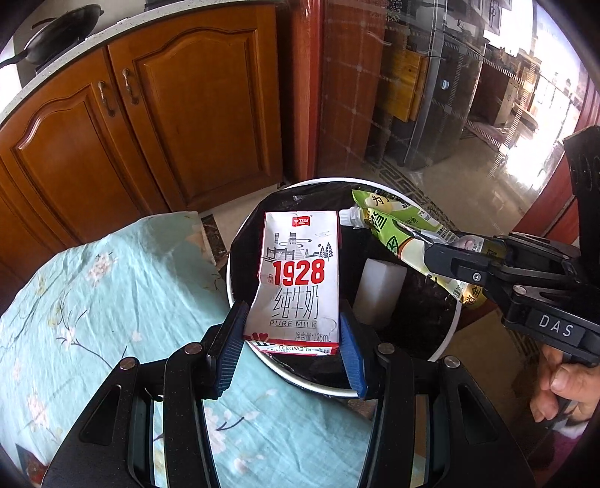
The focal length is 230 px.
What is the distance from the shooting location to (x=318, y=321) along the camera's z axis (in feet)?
0.335

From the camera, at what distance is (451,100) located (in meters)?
0.240

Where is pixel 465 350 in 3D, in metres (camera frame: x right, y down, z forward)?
(0.460, 0.270, 0.428)

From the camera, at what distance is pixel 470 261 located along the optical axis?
9.7 centimetres

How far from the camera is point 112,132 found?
434 mm

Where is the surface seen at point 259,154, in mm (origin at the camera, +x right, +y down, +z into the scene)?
(-105, -327, 769)

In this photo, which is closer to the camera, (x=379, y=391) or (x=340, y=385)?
(x=379, y=391)

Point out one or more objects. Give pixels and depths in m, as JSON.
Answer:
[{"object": "black-lined bin", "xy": [446, 330], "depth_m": 0.139}]

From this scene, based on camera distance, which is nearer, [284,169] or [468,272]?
[468,272]

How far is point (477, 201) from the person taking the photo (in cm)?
28.8

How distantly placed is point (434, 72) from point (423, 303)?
0.960 metres

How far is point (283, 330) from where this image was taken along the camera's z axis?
0.334 ft

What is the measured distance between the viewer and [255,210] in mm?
201

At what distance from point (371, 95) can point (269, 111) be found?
0.365 meters

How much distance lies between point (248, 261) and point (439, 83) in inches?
41.24

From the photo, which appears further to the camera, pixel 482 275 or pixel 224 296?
pixel 224 296

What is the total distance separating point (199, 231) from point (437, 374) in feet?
1.001

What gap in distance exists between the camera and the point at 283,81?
61.2cm
